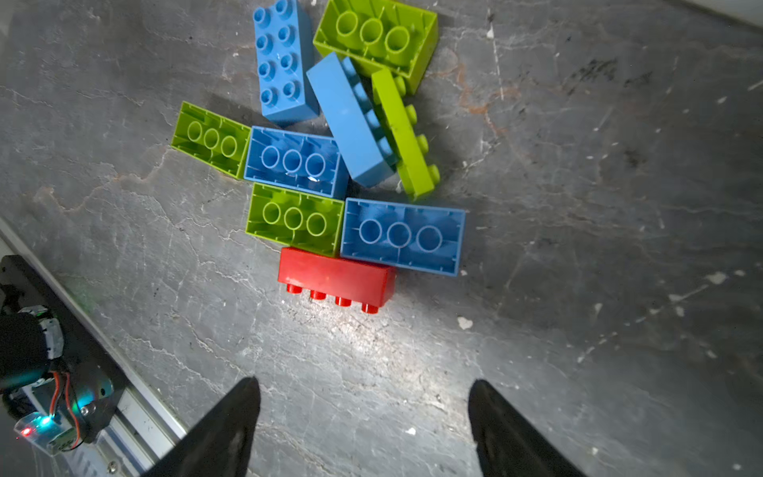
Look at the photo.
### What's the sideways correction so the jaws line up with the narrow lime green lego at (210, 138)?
106 millimeters left.

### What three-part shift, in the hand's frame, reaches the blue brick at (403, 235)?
23 millimeters right / 22 millimeters up / 72 millimeters forward.

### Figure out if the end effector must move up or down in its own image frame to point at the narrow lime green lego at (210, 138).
Up.

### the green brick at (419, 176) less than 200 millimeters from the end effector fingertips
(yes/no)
Yes.

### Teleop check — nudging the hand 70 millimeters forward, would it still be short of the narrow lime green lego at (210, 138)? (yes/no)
Yes.

